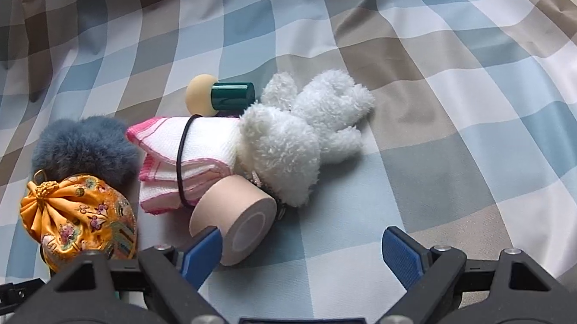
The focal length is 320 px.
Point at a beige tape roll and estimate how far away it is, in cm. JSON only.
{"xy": [243, 212], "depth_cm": 16.3}
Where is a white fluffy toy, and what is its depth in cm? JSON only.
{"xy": [291, 132], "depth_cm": 18.6}
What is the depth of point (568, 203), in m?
0.16
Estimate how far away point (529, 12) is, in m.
0.27
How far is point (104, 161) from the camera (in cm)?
20.7
